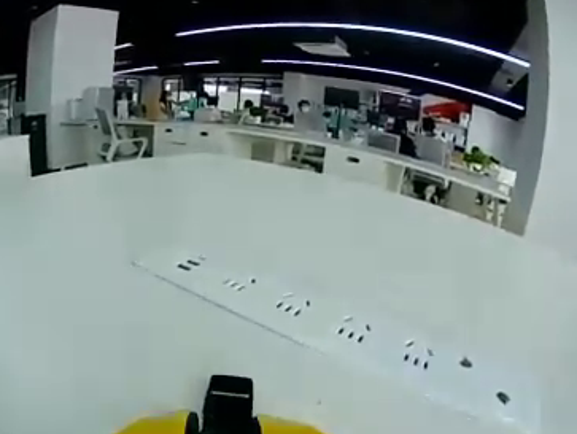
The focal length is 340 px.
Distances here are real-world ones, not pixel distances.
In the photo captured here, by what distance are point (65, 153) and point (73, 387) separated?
4.663 metres

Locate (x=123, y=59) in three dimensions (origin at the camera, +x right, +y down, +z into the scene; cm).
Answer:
(-283.0, -304.5, 508.0)

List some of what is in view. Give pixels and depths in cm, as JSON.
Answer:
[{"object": "long white power strip", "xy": [337, 329], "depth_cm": 19.0}, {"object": "white table", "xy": [35, 369], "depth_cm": 10.9}]

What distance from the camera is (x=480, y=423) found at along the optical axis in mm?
125

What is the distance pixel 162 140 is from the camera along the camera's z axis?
9.040ft

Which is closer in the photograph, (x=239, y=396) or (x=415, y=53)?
(x=239, y=396)

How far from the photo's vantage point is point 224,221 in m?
0.352

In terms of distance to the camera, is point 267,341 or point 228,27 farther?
point 228,27

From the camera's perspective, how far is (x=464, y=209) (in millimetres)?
3417

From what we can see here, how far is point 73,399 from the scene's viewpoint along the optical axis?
10.2cm

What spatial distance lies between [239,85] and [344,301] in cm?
504.1

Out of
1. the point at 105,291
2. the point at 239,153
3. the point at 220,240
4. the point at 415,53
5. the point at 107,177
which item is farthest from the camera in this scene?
the point at 415,53

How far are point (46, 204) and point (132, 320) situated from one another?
29.8cm

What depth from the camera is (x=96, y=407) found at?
102 mm

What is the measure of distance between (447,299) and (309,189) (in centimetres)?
35.6

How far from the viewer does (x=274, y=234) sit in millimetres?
335

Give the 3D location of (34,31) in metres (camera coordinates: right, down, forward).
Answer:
(-3.492, -3.042, 3.283)

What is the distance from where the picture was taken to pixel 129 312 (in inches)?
6.74
